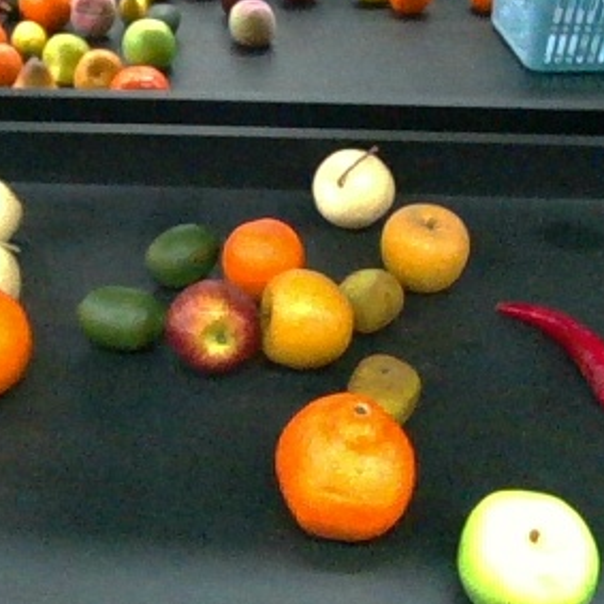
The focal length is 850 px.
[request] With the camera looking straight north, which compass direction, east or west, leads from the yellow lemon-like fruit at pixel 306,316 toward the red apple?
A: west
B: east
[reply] A
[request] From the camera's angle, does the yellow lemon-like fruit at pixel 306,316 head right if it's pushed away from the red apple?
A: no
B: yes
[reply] B
